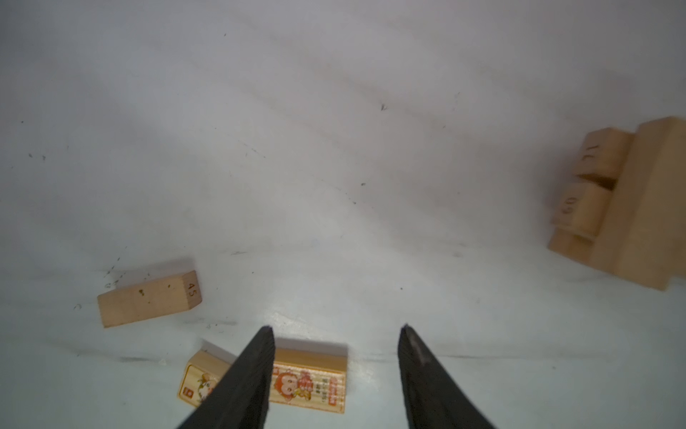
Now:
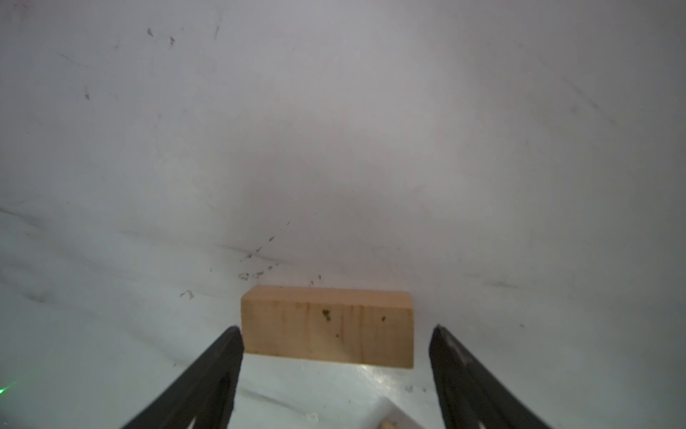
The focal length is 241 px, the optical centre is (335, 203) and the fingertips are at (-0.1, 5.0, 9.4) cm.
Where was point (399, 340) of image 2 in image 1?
[179, 295]
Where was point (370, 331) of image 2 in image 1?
[164, 295]
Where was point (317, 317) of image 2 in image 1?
[137, 295]
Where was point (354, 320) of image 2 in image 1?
[155, 291]
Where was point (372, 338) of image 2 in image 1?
[166, 298]
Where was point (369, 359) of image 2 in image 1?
[167, 310]
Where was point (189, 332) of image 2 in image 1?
[82, 331]
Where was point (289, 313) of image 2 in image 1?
[122, 297]
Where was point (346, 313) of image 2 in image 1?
[150, 288]
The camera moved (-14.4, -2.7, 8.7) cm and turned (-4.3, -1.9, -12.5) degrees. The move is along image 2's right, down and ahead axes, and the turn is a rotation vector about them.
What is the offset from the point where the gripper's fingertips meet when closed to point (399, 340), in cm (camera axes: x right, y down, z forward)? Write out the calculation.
Same point in image 1: (179, 295)
Lens distortion: small
Corrected for the turn = (179, 295) rotated by (4.3, 1.9, 12.5) degrees = (179, 240)
Disparity in x = 179 − 399 = -220 px
Pixels from centre = 179 − 335 = -156 px
Depth = (focal length × move right − pixels from centre × move ahead) / disparity = (241 × (-14.4) − (-156) × 8.7) / (-220) = (-3470.4 − (-1357.2)) / (-220) = -2113.2 / (-220) = 9.6 cm
Right of the camera ≈ 2.6 cm
Down from the camera ≈ 5.1 cm
Offset = (right, down, depth) − fingertips = (2.6, 5.1, 9.6) − (-0.1, 5.0, 9.4) = (2.7, 0.1, 0.2) cm
If I closed now, would that point be between the fingertips? maybe
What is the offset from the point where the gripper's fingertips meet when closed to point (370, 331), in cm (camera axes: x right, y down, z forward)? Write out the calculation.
Same point in image 1: (164, 295)
Lens distortion: small
Corrected for the turn = (164, 295) rotated by (4.3, 1.9, 12.5) degrees = (166, 237)
Disparity in x = 166 − 370 = -204 px
Pixels from centre = 166 − 335 = -169 px
Depth = (focal length × move right − pixels from centre × move ahead) / disparity = (241 × (-14.4) − (-169) × 8.7) / (-204) = (-3470.4 − (-1470.3)) / (-204) = -2000.1 / (-204) = 9.8 cm
Right of the camera ≈ 1.5 cm
Down from the camera ≈ 4.9 cm
Offset = (right, down, depth) − fingertips = (1.5, 4.9, 9.8) − (-0.1, 5.0, 9.4) = (1.6, -0.1, 0.4) cm
If I closed now, would that point be between the fingertips? yes
